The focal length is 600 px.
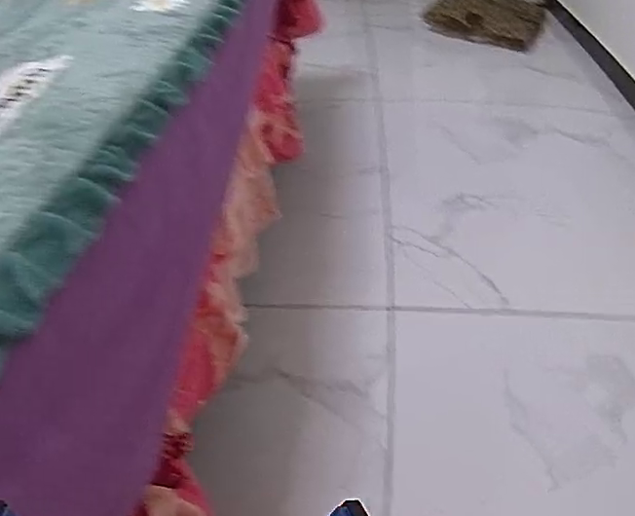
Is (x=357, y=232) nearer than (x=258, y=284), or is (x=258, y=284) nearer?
(x=258, y=284)

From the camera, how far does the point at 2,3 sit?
1.101 metres

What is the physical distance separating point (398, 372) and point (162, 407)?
0.518 m

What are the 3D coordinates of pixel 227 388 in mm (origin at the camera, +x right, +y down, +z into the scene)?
(-138, 202, 909)

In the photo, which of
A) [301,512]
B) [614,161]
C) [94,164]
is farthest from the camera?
[614,161]

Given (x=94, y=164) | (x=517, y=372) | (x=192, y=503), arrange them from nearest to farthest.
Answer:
(x=94, y=164) → (x=192, y=503) → (x=517, y=372)

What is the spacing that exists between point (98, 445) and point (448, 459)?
0.565m

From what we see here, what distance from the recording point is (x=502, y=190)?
1278 millimetres

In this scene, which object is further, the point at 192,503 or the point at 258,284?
the point at 258,284

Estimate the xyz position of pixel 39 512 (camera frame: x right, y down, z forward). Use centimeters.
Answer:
(-15.7, 14.6, 29.7)

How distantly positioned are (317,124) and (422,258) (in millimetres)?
566

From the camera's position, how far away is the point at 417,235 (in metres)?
1.166

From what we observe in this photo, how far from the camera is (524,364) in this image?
92.1cm

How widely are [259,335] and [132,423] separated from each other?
57.3 centimetres

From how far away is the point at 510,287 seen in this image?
105.1 centimetres

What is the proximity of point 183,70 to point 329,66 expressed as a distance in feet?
4.139

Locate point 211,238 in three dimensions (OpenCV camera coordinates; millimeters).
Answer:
(-114, -22, 651)

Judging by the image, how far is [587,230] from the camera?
117.0 centimetres

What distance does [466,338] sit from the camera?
3.167 ft

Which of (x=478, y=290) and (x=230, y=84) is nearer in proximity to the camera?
(x=230, y=84)

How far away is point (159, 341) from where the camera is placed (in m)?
0.484

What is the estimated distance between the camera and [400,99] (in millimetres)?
1612

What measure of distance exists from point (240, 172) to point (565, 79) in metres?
1.353
